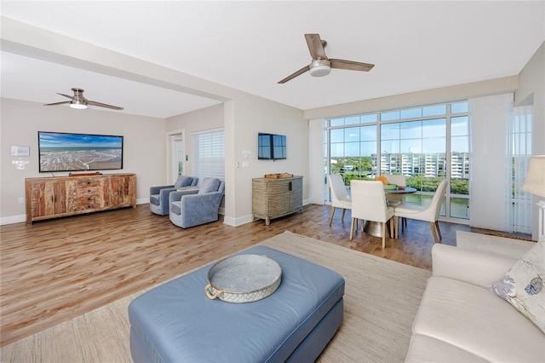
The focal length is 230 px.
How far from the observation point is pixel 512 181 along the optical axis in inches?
149

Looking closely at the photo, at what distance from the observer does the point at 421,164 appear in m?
4.84

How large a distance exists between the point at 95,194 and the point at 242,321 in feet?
19.0

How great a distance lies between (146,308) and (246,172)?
137 inches

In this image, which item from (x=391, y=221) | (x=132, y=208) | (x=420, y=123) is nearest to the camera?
(x=391, y=221)

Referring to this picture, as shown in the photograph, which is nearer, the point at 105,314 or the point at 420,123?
the point at 105,314

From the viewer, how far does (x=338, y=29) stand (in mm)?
2334

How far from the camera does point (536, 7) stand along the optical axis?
2.01 m

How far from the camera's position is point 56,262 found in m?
2.79

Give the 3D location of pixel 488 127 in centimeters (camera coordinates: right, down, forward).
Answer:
(369, -92, 391)

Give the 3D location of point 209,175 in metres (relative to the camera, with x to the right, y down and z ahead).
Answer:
(-1.56, -0.16, 5.64)

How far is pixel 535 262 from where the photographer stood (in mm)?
1218

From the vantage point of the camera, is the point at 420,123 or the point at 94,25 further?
the point at 420,123

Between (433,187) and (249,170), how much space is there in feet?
12.6

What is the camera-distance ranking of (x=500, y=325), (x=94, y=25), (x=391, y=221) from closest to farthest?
(x=500, y=325) < (x=94, y=25) < (x=391, y=221)

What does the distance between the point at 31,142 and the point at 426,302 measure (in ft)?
23.3

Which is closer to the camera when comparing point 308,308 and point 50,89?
point 308,308

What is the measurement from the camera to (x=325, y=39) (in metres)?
2.52

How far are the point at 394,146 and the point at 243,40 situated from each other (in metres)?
4.12

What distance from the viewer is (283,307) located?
1.26 m

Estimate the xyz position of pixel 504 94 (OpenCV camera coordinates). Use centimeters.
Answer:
(384, -145, 379)

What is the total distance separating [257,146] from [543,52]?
409 cm

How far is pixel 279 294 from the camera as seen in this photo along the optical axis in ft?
4.51
